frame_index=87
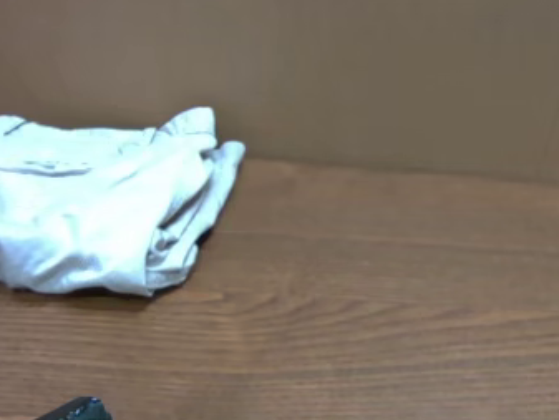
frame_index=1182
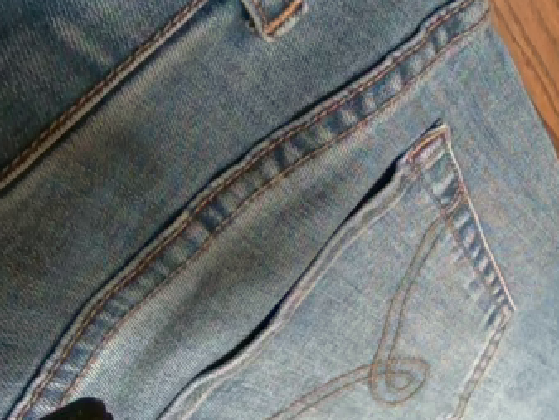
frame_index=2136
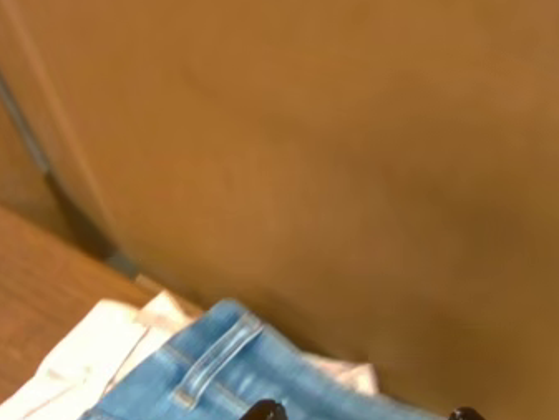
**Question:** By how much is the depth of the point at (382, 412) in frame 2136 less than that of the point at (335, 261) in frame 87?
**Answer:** 195 millimetres

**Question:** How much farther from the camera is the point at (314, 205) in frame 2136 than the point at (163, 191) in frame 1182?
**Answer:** 89 millimetres

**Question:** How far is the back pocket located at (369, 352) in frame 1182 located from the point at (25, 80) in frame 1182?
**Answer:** roughly 150 millimetres

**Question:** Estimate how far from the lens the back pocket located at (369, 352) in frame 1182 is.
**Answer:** roughly 215 millimetres

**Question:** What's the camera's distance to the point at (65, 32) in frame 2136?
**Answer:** roughly 291 millimetres

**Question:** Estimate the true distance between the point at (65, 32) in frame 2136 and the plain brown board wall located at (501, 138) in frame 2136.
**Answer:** roughly 226 millimetres

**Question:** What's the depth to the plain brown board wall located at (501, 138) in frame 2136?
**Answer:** roughly 162 millimetres

